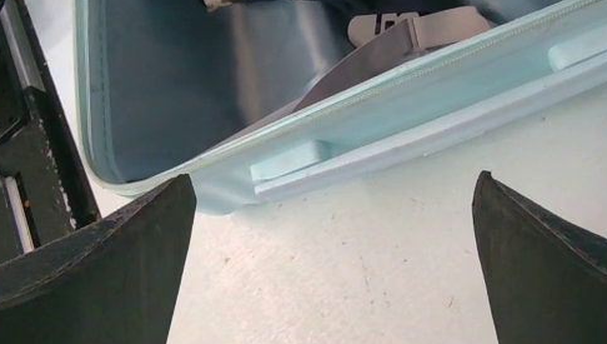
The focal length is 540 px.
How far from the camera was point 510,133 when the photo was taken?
350 mm

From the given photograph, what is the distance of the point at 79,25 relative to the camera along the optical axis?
0.373 m

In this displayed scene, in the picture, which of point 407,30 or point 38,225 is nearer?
point 407,30

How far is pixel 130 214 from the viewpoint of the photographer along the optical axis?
114 millimetres

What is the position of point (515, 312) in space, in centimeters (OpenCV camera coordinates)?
(4.5, 2.9, 11.3)

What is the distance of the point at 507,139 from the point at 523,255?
262 millimetres

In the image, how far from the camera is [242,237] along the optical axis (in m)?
0.416

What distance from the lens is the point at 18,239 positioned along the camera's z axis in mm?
515

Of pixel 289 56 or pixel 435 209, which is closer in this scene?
pixel 435 209

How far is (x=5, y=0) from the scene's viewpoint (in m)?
0.630

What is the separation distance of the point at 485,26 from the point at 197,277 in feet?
0.908

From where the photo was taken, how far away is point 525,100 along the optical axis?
265 millimetres

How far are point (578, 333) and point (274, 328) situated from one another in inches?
12.60

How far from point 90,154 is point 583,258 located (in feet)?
0.992

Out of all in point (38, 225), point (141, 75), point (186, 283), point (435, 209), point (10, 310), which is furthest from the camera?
point (38, 225)

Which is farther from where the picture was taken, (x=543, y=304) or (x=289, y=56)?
(x=289, y=56)

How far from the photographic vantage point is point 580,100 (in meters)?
0.337

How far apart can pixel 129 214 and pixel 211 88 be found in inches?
13.18

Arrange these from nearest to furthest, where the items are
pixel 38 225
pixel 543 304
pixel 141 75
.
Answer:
pixel 543 304, pixel 141 75, pixel 38 225

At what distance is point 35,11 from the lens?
0.607 m

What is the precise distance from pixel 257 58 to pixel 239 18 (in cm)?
4.9

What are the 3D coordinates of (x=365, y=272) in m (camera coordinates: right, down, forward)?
(0.042, 0.067, 0.369)

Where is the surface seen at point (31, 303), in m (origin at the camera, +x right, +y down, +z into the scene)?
(-0.035, 0.017, 0.074)
